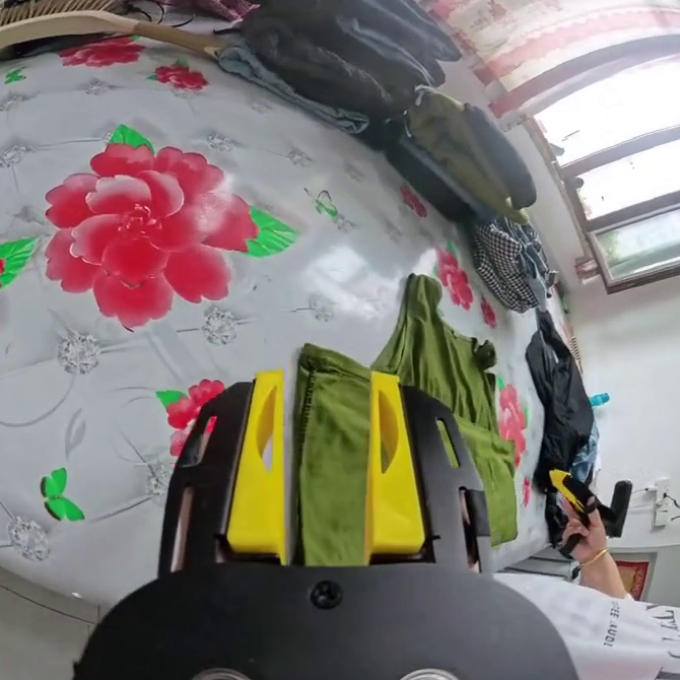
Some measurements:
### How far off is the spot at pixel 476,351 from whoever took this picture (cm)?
Looks like 54.8 cm.

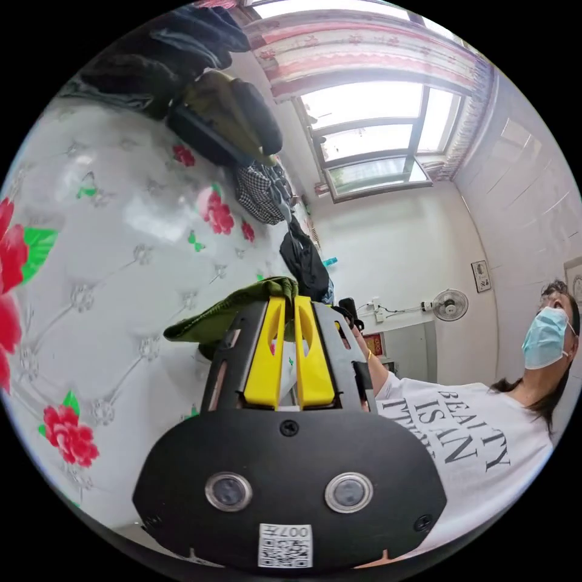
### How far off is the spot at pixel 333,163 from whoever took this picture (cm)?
Looks like 198.7 cm.

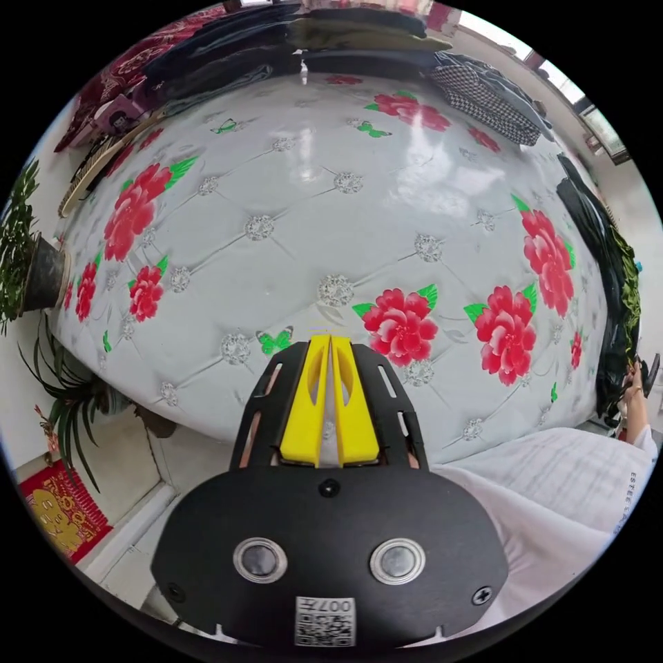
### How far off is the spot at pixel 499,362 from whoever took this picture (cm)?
Looks like 20.8 cm.

